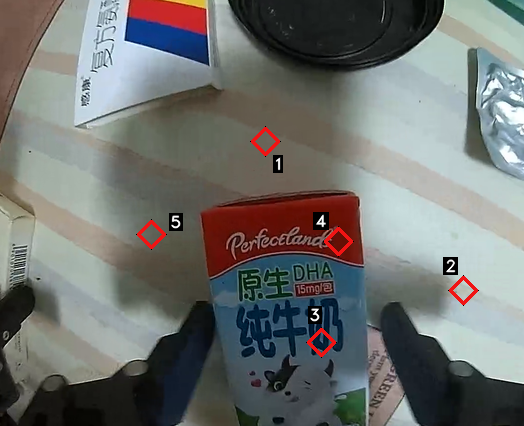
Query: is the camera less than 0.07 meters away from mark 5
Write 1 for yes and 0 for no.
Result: 0
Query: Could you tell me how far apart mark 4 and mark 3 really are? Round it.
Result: It's about 0.03 meters.
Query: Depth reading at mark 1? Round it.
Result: That's 0.12 meters.
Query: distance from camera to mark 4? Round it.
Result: Estimated at 0.09 meters.
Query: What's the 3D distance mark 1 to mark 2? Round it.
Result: That's roughly 0.10 meters.
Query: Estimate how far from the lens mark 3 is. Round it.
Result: Roughly 0.09 meters from the viewpoint.
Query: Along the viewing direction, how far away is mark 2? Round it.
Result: 0.11 meters or so.
